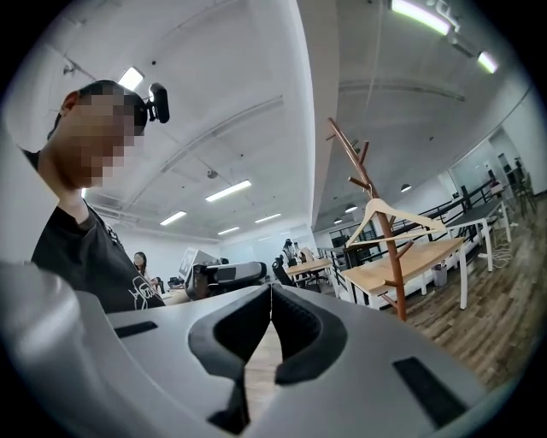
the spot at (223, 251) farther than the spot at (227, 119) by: 404 centimetres
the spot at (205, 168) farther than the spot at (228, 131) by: 85 centimetres
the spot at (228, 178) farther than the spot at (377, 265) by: 234 centimetres
